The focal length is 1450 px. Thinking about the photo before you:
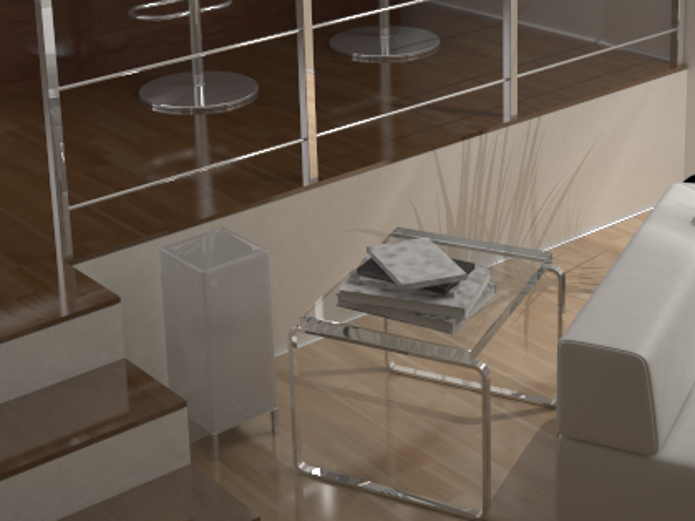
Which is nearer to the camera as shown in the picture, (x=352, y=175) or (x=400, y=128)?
(x=352, y=175)

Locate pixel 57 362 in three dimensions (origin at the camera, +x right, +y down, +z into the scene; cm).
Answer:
(-64, 22, 322)

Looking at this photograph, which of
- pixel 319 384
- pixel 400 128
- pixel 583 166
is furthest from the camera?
pixel 583 166

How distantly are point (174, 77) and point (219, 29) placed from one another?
44cm

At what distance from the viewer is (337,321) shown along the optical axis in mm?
3276

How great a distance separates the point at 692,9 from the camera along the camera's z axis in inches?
185

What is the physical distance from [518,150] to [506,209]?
0.18 metres

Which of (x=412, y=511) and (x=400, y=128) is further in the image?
(x=400, y=128)

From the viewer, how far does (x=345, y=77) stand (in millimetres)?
4756

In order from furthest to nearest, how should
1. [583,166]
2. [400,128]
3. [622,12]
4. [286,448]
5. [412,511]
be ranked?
1. [622,12]
2. [583,166]
3. [400,128]
4. [286,448]
5. [412,511]

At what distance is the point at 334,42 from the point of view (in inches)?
200

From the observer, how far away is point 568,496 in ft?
9.62

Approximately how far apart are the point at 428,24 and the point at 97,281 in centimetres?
221

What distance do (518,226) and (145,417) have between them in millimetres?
1718

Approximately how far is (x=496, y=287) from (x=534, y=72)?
1.18 meters

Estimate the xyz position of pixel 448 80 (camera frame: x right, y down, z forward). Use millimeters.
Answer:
(325, -578, 4695)

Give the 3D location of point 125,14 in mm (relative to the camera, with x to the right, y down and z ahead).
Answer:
(-750, -829, 4842)

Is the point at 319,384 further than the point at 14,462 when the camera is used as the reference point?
Yes

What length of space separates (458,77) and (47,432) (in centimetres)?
216

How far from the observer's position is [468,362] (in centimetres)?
316

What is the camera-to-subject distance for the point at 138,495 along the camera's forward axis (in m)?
3.12

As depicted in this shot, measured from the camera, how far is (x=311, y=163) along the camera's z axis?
389 centimetres

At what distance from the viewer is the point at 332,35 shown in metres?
5.22
